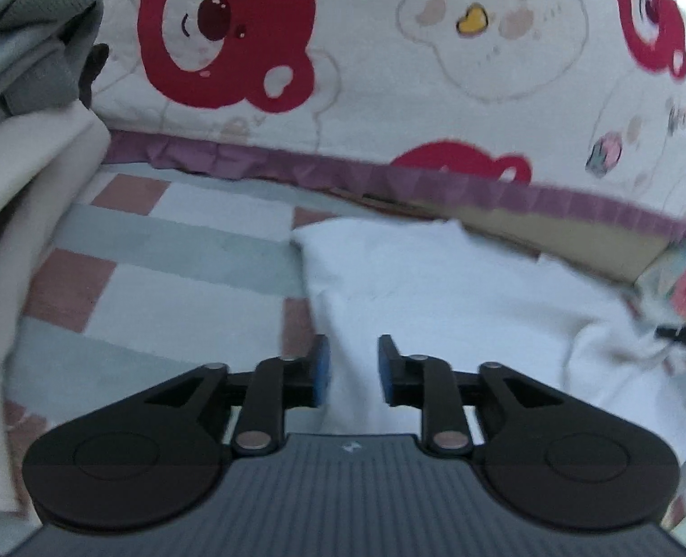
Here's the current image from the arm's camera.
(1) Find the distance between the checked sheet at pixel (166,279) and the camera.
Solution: About 9.0 in.
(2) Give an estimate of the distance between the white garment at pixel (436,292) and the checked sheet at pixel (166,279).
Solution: Around 9.2 in.
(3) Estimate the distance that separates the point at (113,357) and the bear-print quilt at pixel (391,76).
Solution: The distance is about 14.1 in.
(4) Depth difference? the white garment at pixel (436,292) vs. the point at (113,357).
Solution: My estimate is 5.4 in.
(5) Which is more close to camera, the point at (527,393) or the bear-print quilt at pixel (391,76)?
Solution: The point at (527,393).
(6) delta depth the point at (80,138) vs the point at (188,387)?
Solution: Approximately 5.2 in.
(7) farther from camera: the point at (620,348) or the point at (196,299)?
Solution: The farther one is the point at (620,348).
